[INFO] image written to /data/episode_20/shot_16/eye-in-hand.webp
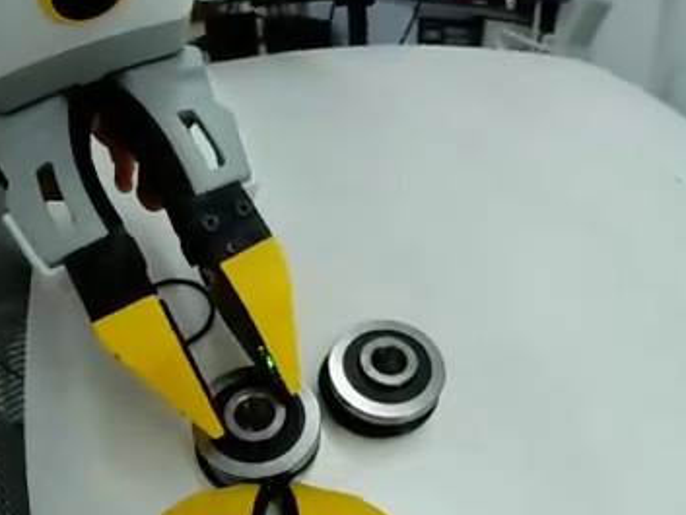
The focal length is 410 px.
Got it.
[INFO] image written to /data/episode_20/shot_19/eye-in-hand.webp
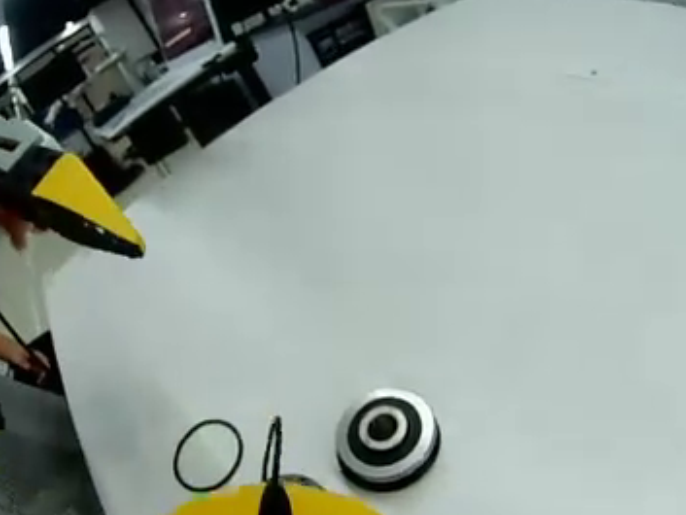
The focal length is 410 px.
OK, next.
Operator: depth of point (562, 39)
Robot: roughly 48.0 cm
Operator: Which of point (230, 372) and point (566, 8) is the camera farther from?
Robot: point (566, 8)
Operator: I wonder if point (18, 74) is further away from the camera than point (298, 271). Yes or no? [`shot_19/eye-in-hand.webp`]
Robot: yes
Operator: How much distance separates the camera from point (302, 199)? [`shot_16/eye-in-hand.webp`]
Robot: roughly 24.6 cm
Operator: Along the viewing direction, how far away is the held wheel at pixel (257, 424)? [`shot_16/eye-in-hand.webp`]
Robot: roughly 11.7 cm
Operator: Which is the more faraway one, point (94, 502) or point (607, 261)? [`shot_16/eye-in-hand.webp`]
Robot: point (607, 261)
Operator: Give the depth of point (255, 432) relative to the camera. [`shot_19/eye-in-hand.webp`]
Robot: roughly 19.3 cm
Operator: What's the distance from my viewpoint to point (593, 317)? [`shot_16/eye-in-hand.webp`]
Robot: roughly 18.7 cm
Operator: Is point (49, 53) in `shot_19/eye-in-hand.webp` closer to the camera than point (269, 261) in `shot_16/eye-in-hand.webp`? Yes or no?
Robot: no
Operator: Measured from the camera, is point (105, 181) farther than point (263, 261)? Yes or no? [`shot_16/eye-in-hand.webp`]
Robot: yes
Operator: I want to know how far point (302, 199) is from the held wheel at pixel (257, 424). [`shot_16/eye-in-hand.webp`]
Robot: roughly 15.5 cm
